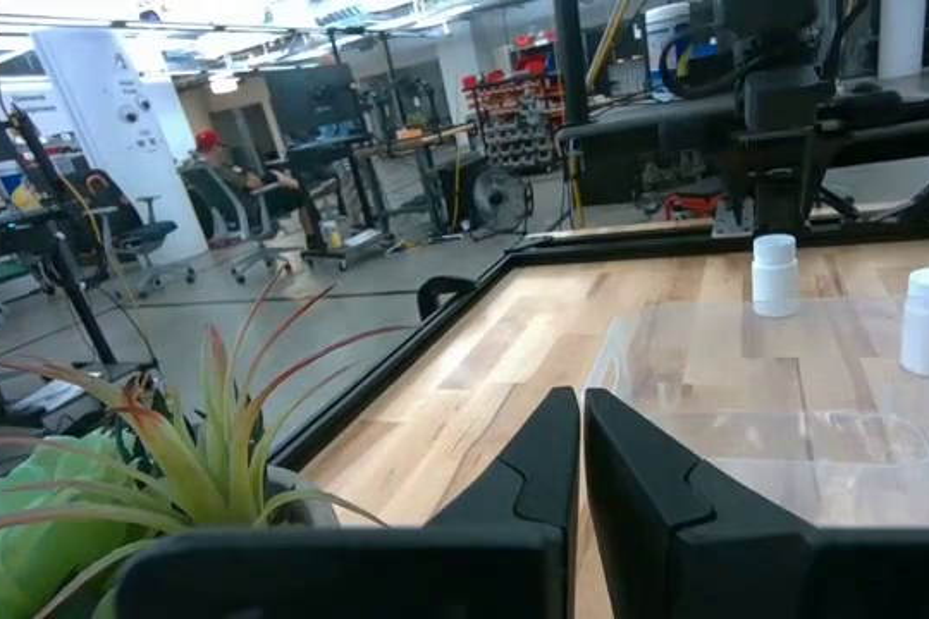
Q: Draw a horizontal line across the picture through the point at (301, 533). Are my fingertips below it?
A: No.
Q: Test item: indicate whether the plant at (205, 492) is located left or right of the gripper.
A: The answer is left.
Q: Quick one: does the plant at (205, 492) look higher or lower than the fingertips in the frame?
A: The plant at (205, 492) is lower in the frame.
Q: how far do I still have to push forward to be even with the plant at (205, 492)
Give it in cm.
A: 2.3 centimetres along the approach axis.
